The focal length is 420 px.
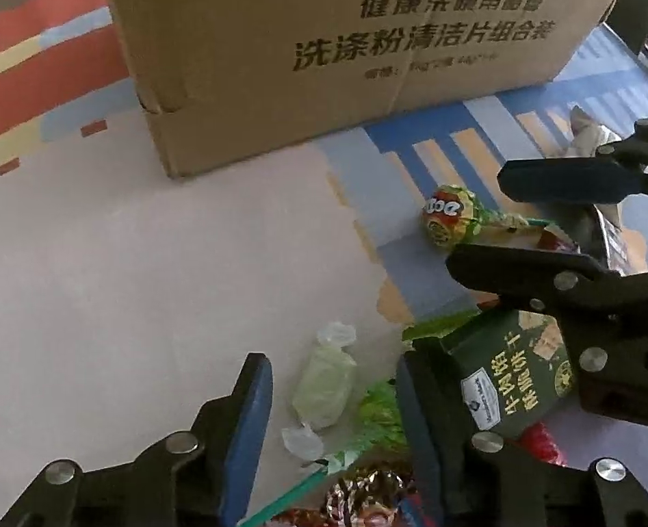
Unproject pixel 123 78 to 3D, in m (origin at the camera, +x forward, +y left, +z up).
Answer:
(0.191, 0.108, 0.098)

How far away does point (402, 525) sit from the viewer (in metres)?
0.129

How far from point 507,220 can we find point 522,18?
0.093 metres

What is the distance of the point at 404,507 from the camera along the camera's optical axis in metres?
0.125

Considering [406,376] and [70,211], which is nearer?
[406,376]

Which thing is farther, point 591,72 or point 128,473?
point 591,72

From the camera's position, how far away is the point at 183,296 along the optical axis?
153mm

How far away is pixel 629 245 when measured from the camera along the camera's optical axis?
0.610ft

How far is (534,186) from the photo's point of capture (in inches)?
5.91

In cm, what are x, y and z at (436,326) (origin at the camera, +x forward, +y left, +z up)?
(14.8, -4.1, -2.3)

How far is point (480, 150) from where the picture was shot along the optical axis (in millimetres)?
195

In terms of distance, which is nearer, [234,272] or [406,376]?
[406,376]

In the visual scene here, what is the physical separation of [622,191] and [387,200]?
98mm

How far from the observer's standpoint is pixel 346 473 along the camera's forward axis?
13.2 centimetres

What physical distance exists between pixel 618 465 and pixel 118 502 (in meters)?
0.098

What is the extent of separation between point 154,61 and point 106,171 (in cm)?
8.3

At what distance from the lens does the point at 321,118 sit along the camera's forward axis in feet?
0.556

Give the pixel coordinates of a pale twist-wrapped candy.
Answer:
(323,387)
